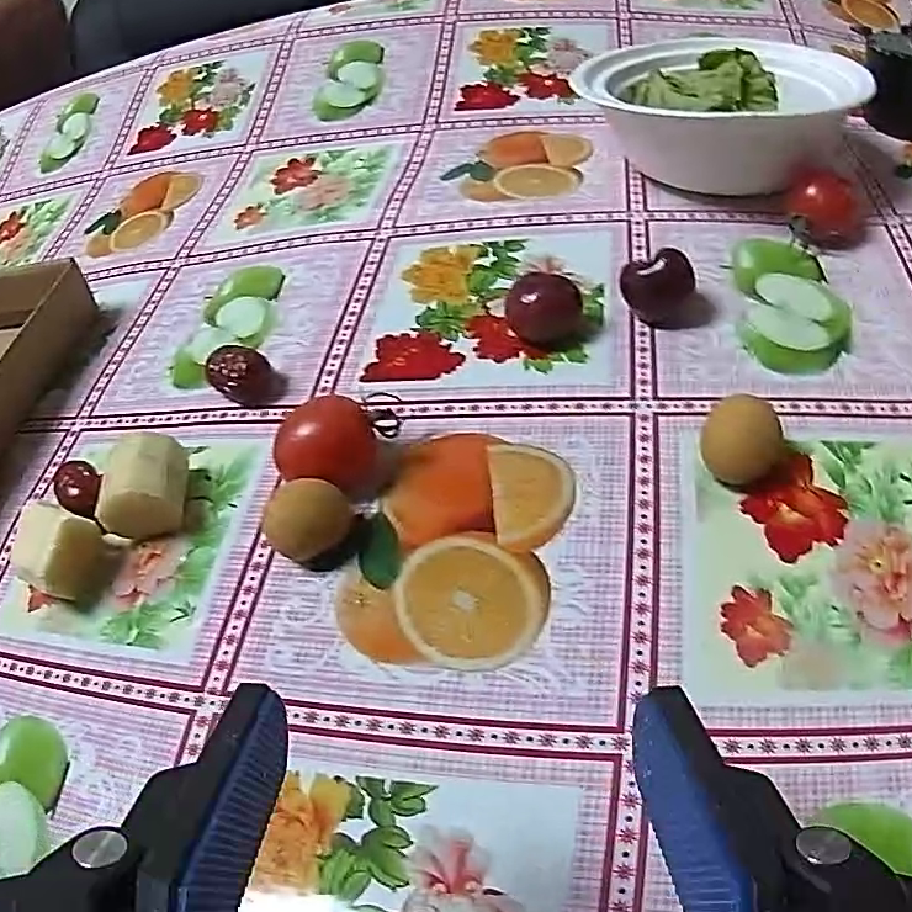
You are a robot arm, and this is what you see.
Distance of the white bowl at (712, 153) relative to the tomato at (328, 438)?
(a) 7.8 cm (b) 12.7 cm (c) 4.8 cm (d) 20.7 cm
(d)
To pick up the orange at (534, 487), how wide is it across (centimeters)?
2.7 cm
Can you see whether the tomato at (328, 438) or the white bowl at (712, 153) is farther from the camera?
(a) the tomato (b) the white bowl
(b)
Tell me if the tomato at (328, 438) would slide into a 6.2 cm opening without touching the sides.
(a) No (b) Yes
(b)
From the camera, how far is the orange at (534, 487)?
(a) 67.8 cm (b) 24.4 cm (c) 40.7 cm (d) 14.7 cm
(b)
